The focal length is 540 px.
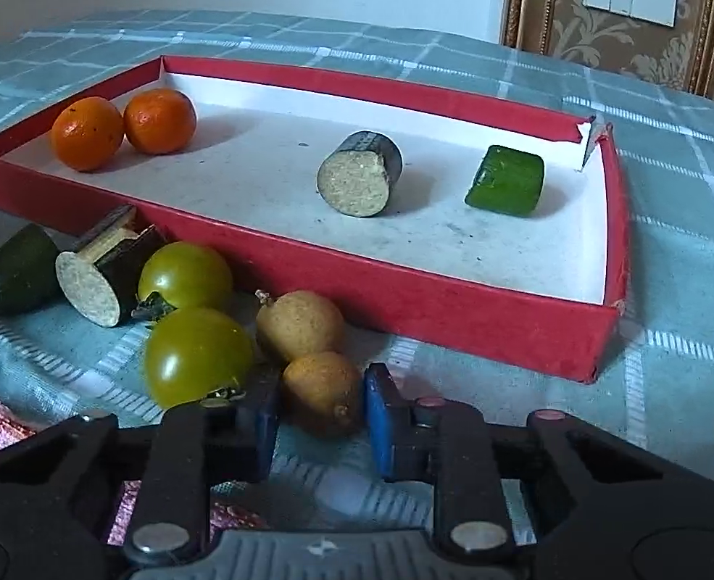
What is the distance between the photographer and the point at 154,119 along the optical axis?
28.0cm

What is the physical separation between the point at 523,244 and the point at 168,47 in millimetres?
454

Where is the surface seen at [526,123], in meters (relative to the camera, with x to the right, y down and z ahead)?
(0.106, -0.100, 0.312)

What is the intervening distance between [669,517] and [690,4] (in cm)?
96.3

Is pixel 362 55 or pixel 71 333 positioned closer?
pixel 71 333

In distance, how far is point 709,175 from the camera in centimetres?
34.7

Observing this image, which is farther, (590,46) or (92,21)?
(590,46)

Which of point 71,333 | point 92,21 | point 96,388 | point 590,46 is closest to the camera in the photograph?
point 96,388

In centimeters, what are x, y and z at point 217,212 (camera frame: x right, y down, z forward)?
(-6.7, -3.7, 25.3)

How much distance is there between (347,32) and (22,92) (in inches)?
14.44

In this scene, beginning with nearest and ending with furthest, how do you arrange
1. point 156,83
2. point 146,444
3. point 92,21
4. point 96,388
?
point 146,444
point 96,388
point 156,83
point 92,21

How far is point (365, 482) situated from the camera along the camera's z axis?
0.148 m

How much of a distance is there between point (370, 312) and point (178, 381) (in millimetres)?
74

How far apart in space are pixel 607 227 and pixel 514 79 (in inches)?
11.90

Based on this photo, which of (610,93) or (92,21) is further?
(92,21)

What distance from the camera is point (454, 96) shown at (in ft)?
1.052

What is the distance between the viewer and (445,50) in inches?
21.00

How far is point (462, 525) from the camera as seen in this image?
0.062 m

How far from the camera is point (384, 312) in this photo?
189mm

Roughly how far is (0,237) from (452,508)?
25.5 cm

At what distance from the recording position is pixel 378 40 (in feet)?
1.825

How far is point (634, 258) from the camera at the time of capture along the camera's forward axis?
25.1 centimetres

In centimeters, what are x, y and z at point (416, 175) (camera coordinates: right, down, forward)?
(3.3, -6.2, 29.3)
